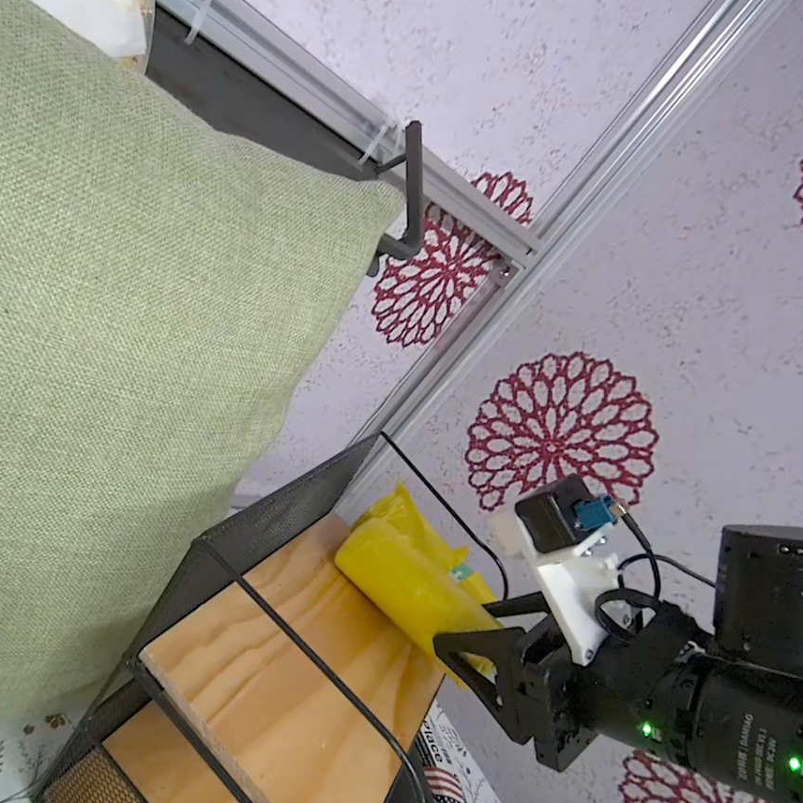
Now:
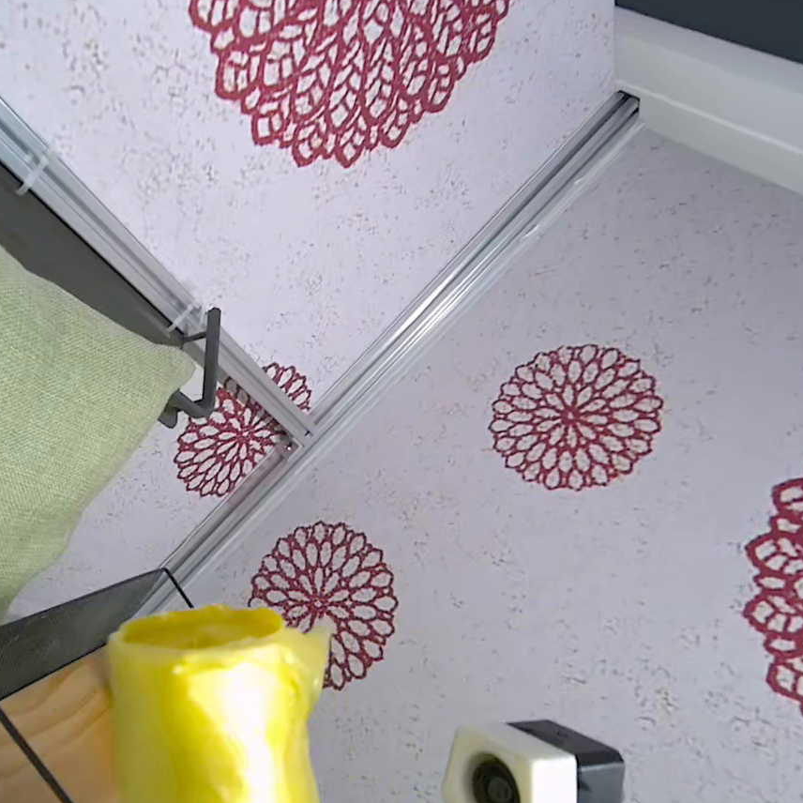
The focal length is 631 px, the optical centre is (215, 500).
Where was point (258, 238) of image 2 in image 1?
[460, 17]
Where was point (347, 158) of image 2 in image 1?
out of view
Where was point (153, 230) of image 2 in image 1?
[334, 43]
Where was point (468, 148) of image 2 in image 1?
out of view
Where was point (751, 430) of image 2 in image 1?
out of view
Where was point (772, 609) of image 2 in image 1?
out of view
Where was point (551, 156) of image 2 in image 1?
out of view
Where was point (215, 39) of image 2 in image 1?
out of view
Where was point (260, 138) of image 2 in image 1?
out of view
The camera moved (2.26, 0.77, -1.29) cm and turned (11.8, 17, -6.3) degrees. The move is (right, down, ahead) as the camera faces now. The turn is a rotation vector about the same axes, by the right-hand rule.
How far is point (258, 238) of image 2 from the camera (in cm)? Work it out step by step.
Same point in image 1: (460, 17)
Lens distortion: small, but non-square pixels can throw off triangulation
Estimated depth ≈ 63.7 cm
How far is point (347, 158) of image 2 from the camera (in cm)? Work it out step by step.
Same point in image 1: out of view, so can't triangulate
Estimated depth ≈ 62.5 cm
